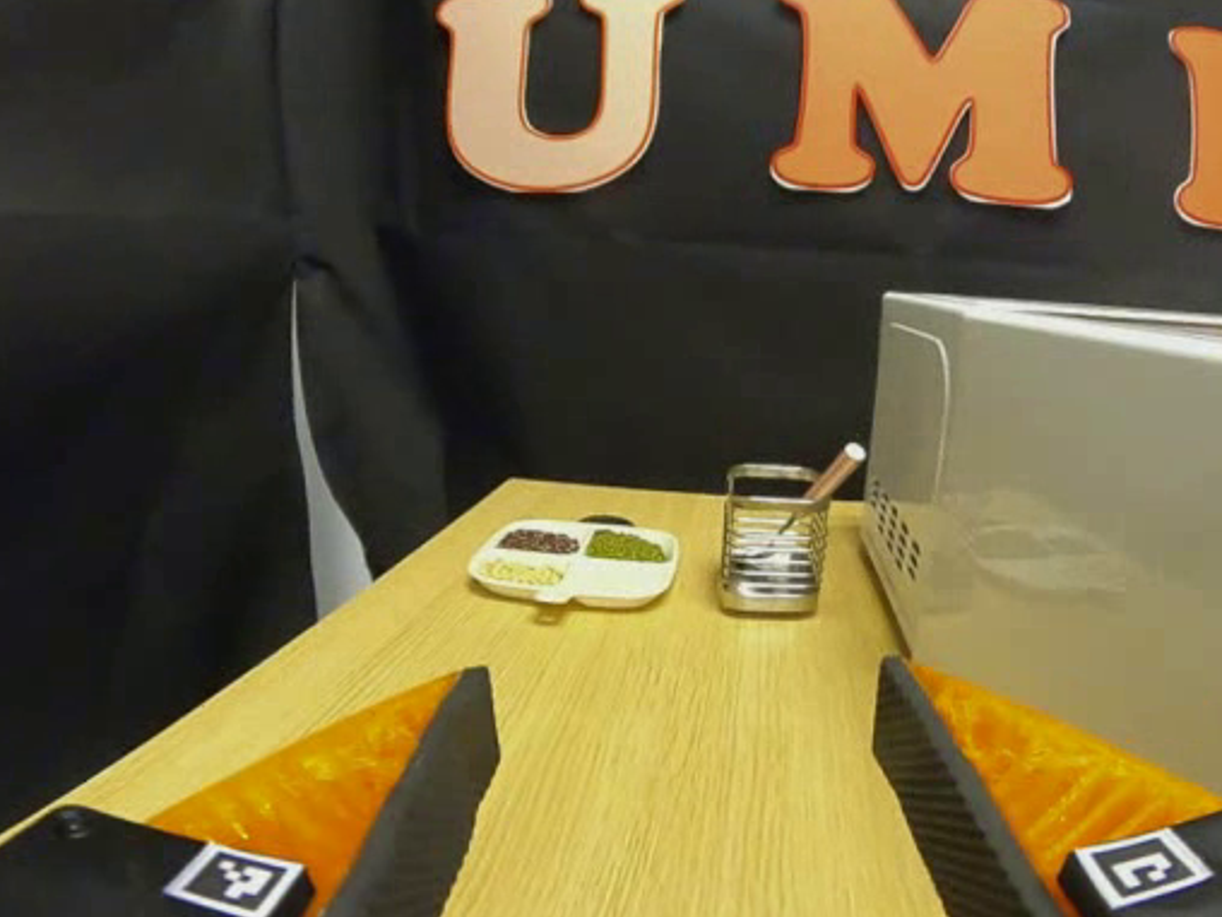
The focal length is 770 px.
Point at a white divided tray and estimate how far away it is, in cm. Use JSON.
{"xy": [617, 583], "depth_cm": 55.3}
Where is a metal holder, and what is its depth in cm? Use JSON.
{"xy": [775, 523], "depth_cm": 56.6}
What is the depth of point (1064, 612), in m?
0.280
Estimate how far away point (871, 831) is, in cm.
27.4
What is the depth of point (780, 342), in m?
0.890
